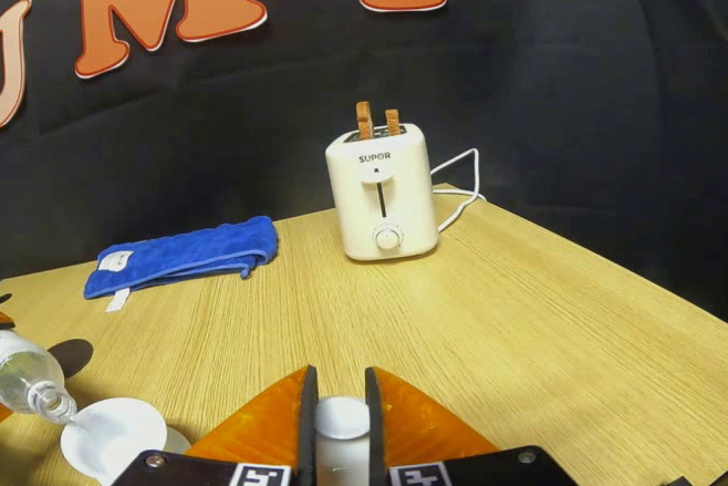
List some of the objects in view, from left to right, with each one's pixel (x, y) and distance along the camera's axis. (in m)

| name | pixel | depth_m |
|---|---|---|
| blue towel | [240, 248] | 0.521 |
| white toaster | [382, 184] | 0.402 |

